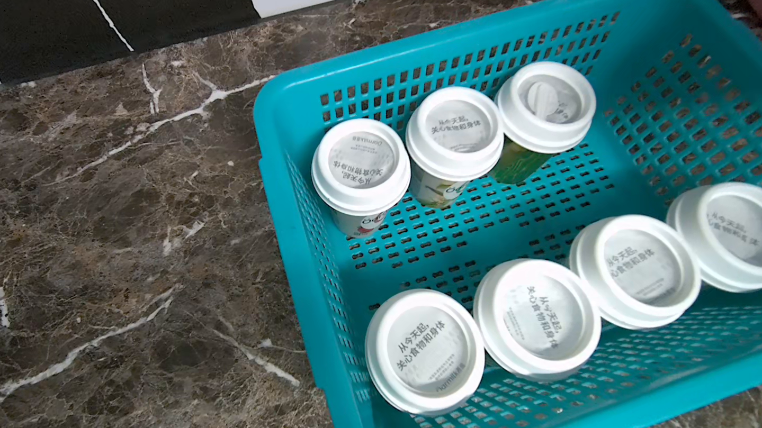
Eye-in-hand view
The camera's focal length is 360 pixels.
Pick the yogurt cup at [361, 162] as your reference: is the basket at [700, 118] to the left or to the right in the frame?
Right
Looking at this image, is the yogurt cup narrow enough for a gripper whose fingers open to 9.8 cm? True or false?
True
